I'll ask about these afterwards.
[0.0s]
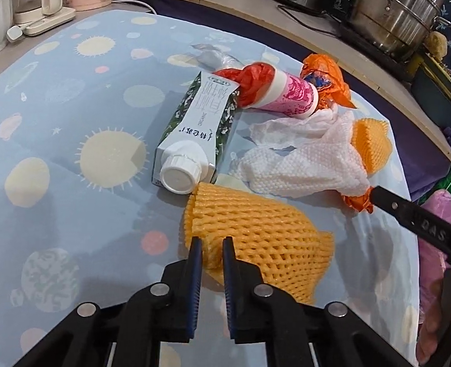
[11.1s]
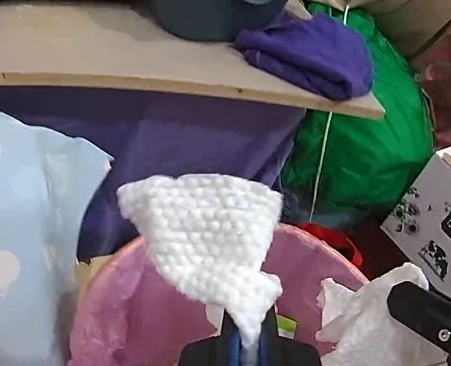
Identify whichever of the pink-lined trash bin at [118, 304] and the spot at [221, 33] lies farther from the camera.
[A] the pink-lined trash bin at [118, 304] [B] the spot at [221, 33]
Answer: B
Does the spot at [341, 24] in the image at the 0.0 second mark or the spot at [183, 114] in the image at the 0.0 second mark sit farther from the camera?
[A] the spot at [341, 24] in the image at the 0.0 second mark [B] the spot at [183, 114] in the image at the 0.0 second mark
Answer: A
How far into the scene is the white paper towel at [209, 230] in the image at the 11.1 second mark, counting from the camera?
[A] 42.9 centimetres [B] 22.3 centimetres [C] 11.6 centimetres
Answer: C
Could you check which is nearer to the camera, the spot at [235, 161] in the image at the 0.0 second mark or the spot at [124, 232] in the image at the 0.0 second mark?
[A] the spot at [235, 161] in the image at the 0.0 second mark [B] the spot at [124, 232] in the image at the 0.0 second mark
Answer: B
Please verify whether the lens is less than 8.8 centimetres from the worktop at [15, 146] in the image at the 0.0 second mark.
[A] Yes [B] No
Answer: B
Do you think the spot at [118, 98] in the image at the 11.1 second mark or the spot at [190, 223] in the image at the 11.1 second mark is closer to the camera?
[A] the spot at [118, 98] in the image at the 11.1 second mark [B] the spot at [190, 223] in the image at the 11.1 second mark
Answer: B
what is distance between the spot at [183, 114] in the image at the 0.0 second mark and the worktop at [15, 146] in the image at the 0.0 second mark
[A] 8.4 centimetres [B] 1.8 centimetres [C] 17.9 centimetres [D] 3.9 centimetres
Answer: C
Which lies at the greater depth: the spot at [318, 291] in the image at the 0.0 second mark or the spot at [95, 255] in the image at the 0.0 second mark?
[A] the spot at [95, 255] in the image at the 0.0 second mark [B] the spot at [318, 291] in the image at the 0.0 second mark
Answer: B
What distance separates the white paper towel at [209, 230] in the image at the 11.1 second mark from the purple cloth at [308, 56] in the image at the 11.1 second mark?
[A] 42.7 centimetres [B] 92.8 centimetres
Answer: A
